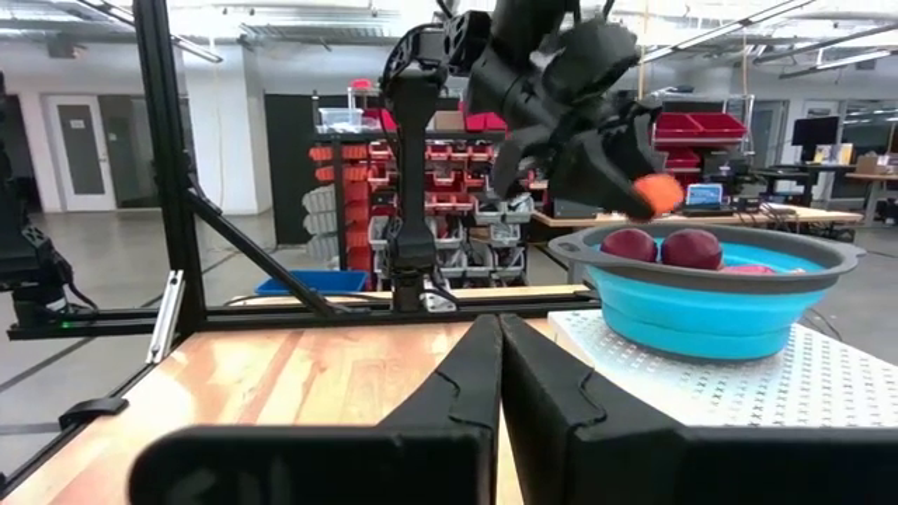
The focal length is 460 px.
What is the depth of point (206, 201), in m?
0.732
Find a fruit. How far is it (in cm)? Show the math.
Location: (627, 243)
Opposite edges: (605, 237), (657, 249)
Apparent size = sqrt((657 - 605)^2 + (249 - 237)^2) = 53 px
Real size ≈ 4.4 cm
Depth = focal length * real size / apparent size = 460 * 4.4 / 53 = 38.2 cm
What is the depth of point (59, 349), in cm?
271.4
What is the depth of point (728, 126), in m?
4.906
